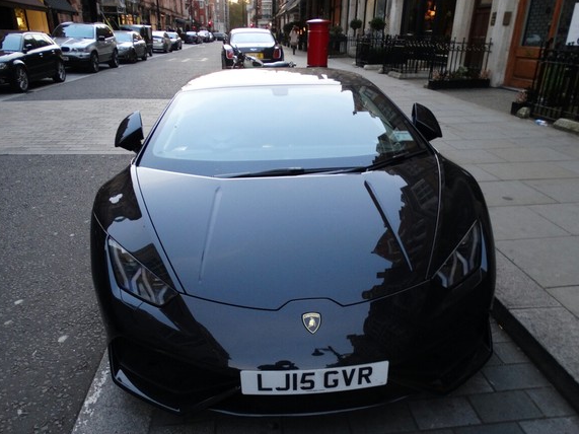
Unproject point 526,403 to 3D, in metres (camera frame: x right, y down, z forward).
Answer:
(1.09, 0.85, 2.11)

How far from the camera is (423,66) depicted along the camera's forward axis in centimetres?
1582

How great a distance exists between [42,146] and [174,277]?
618 cm

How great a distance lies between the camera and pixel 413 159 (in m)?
2.69

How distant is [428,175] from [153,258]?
4.91ft

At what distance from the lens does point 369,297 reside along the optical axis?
1.74 m

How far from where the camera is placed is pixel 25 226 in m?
4.11

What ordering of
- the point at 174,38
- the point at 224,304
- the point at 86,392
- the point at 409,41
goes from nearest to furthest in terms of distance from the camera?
the point at 224,304 < the point at 86,392 < the point at 409,41 < the point at 174,38

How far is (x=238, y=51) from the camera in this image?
14.1 metres

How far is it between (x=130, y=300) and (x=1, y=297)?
175 cm

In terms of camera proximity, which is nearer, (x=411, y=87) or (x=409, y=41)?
(x=411, y=87)

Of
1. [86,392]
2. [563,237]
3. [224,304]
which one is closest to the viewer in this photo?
[224,304]

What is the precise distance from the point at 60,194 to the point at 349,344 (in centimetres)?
428

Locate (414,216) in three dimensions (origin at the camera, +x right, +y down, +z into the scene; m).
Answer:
(0.58, 0.00, 2.13)

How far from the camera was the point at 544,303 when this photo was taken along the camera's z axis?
8.88ft

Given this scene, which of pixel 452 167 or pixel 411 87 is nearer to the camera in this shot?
pixel 452 167

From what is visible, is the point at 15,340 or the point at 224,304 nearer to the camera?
the point at 224,304

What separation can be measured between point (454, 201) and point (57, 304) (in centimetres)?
250

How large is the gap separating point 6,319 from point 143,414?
1.32 meters

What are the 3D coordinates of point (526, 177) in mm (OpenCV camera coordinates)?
(2610, -429, 5072)

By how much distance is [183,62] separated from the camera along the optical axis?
900 inches

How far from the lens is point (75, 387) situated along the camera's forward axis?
88.8 inches

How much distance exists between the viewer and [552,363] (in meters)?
2.26
